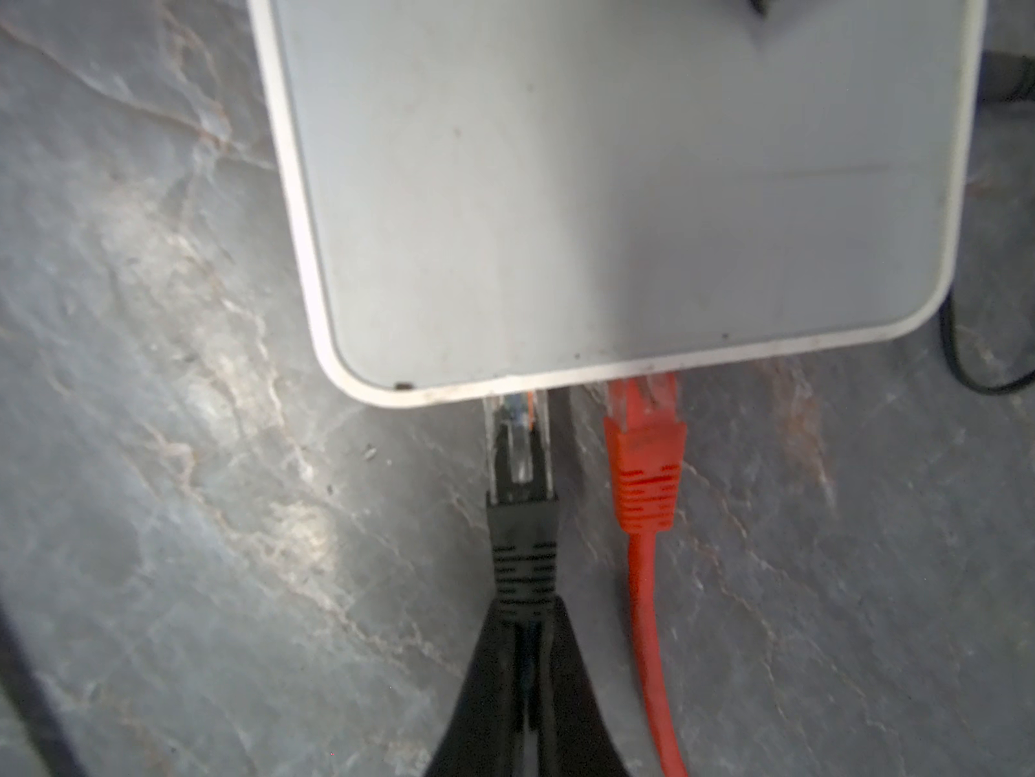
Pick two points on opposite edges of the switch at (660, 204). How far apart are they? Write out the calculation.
Real size ~ 11.3 cm
Edge pixels: (286, 204), (961, 204)
Size in pixels = 961 - 286 = 675 px
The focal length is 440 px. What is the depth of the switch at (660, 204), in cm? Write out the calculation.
Depth = focal length * real size / size in pixels = 440 * 11.3 / 675 = 7.4 cm
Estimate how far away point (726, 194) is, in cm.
7.3
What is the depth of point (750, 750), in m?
0.120
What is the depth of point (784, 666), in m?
0.116
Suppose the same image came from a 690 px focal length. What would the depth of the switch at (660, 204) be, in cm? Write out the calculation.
Depth = focal length * real size / size in pixels = 690 * 11.3 / 675 = 11.6 cm
